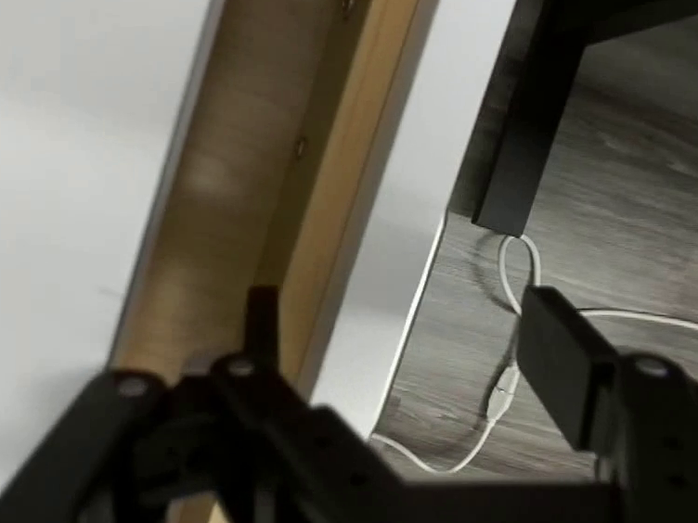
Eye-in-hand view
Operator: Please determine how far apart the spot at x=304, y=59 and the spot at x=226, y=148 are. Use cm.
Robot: About 4.8 cm, straight-line.
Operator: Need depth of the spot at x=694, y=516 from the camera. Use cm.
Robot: Somewhere near 8.4 cm.
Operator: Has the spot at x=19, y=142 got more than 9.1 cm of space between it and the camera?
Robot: Yes
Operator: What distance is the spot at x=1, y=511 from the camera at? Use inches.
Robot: Maybe 3.3 in.
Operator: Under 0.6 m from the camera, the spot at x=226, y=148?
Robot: Yes
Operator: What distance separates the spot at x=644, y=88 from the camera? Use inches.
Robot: 43.5 in from the camera.
